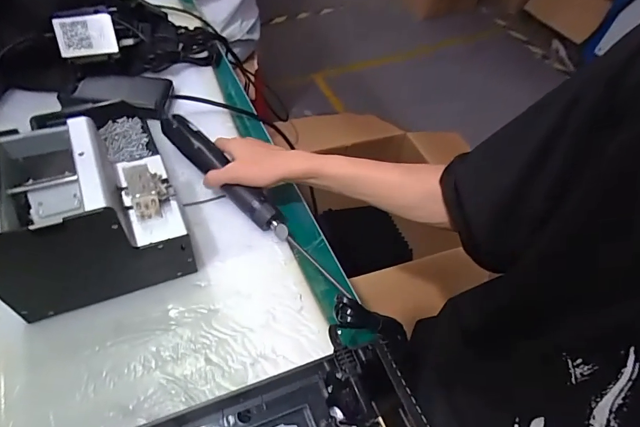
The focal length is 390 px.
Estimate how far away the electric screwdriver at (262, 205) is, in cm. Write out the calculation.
Edges: (166, 117), (347, 295)
Actual span across the line of sight ≈ 31.8 cm
Span in pixels = √((347 - 166)² + (295 - 117)²) = 254 px
Distance = focal length · actual span / span in pixels = 390 · 31.8 / 254 = 48.8 cm
